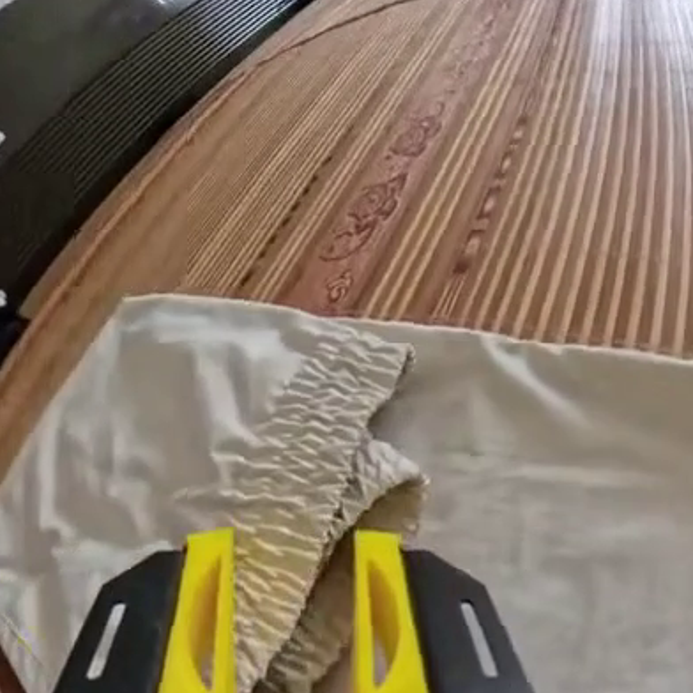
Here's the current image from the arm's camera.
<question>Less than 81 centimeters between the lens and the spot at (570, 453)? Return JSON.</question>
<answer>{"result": true}</answer>
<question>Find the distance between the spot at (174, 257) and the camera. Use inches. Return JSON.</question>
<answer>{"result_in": 40.7}</answer>
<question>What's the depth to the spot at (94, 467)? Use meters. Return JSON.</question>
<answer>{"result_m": 0.562}</answer>
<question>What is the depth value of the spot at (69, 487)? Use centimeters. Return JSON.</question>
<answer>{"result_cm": 57.0}</answer>
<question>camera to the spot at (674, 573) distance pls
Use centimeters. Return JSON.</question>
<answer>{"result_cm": 23.8}</answer>
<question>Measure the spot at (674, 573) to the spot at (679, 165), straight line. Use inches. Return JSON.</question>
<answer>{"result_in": 17.7}</answer>
